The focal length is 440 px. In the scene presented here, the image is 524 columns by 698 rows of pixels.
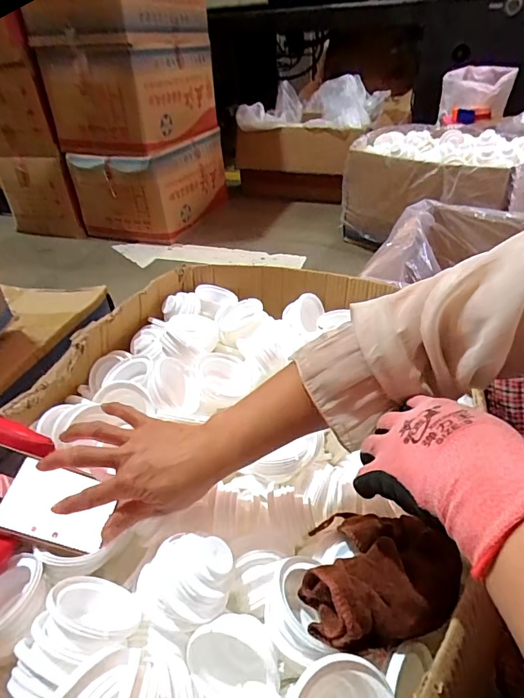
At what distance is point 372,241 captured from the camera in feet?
5.338

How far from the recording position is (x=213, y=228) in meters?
1.748

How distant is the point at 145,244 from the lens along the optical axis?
166.3 cm

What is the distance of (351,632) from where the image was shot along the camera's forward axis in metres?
0.295

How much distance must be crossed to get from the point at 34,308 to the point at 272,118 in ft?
5.199

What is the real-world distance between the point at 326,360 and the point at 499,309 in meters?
0.132

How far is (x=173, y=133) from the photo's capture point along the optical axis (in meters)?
1.511

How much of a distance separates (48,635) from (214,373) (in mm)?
326

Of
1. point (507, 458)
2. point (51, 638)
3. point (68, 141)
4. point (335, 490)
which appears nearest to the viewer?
point (507, 458)

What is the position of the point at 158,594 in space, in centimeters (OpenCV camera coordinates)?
(-8.6, 20.3, 36.0)

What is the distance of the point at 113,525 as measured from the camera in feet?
1.220

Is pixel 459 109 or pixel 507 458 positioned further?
pixel 459 109

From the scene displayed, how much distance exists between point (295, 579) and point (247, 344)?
0.322 metres

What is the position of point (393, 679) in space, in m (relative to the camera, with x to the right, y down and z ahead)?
(0.092, 0.231, 0.305)

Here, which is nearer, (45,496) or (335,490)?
(45,496)

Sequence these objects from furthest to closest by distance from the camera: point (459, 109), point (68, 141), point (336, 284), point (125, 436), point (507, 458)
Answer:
point (459, 109) → point (68, 141) → point (336, 284) → point (125, 436) → point (507, 458)

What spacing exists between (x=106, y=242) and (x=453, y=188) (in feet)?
3.976

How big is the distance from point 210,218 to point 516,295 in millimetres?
1600

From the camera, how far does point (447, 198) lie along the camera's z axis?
138.3cm

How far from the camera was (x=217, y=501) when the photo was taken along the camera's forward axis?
0.436 metres

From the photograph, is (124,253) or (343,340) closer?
(343,340)

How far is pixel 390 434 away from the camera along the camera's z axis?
0.317m

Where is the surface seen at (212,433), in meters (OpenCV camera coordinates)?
(-0.044, 0.075, 0.383)
